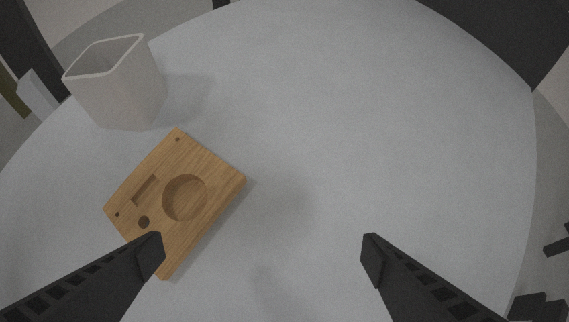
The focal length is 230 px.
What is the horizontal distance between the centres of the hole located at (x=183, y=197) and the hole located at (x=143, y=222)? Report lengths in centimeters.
About 4.2 cm
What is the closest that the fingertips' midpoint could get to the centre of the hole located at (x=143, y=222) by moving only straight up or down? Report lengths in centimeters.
About 10.2 cm
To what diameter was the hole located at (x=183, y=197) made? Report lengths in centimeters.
About 4.1 cm
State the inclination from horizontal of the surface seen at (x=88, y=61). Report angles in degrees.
About 90°
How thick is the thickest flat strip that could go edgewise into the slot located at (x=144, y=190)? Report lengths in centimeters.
About 1.1 cm
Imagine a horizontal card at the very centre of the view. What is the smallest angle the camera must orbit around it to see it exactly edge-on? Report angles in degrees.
About 61°
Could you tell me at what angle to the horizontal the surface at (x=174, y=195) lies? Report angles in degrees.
About 0°
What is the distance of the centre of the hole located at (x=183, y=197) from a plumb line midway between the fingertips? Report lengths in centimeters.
About 8.0 cm
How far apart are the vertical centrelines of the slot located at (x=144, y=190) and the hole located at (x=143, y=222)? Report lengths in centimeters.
About 2.9 cm
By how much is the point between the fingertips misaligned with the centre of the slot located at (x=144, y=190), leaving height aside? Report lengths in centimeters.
About 11.7 cm
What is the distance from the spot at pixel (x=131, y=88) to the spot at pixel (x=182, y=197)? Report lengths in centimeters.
About 11.3 cm
